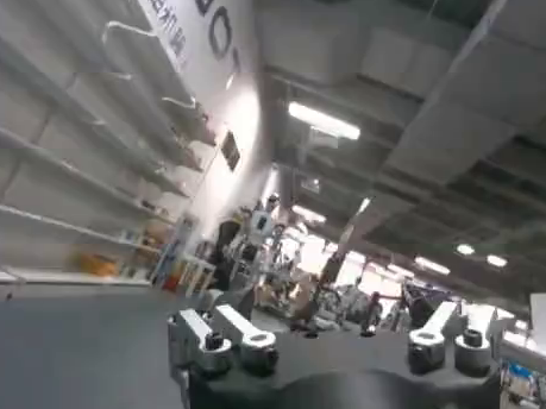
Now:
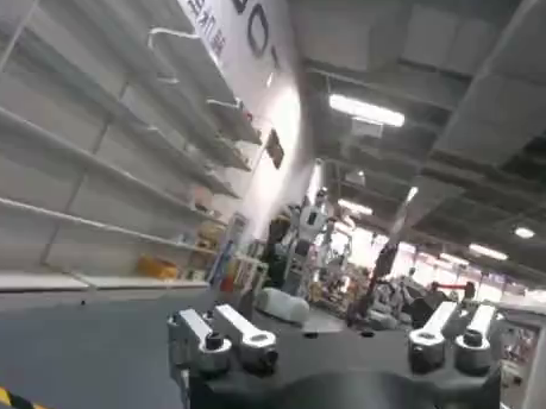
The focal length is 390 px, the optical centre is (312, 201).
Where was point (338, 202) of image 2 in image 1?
[292, 208]
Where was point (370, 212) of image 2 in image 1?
[323, 220]
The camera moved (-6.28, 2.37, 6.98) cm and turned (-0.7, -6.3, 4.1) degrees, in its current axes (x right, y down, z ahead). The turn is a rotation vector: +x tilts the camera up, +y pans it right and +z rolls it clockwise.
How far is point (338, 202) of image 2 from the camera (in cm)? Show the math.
Same point in image 1: (292, 208)
Lens distortion: small
Corrected for the turn = (292, 208) rotated by (0.7, 6.3, -4.1) degrees = (335, 203)
Disparity in x = 335 - 338 = -3 px, too small to triangulate
Estimated depth: about 818.8 cm
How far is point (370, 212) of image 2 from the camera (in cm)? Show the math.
Same point in image 1: (323, 220)
Lens distortion: small
Corrected for the turn = (323, 220) rotated by (0.7, 6.3, -4.1) degrees = (367, 213)
Disparity in x = 367 - 370 = -3 px, too small to triangulate
Estimated depth: about 810.1 cm
